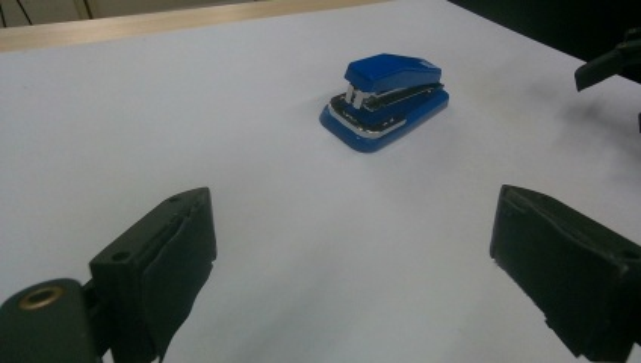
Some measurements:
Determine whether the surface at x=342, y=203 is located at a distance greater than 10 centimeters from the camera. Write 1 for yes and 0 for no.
1
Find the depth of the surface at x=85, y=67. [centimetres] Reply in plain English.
The depth is 27.1 centimeters.
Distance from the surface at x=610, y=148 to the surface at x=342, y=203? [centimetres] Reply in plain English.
approx 29.4 centimeters
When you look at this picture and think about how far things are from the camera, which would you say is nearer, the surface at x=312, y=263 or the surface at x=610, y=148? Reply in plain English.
The closer one is the surface at x=312, y=263.
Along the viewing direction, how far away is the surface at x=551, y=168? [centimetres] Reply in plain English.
28.0 centimeters from the camera.
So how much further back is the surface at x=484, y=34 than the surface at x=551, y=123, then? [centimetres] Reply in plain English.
Close to 16.3 centimeters.
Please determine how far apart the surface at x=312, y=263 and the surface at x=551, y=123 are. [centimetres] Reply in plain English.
Somewhere around 30.7 centimeters.
